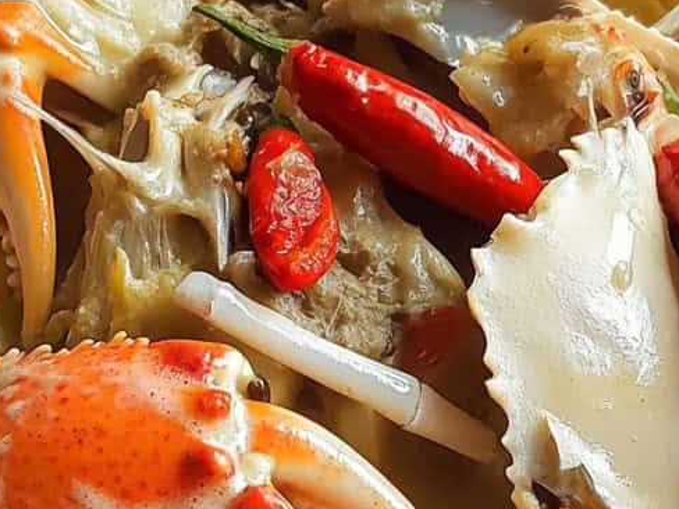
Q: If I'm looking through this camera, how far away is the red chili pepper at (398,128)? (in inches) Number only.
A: 14
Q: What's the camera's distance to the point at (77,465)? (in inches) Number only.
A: 13
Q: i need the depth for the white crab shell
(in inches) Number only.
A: 13
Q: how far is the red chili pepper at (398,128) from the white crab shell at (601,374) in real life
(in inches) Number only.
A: 2
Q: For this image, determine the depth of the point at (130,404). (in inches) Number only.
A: 13
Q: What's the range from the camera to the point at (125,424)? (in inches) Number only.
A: 13
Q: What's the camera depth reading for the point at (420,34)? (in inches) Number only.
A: 14
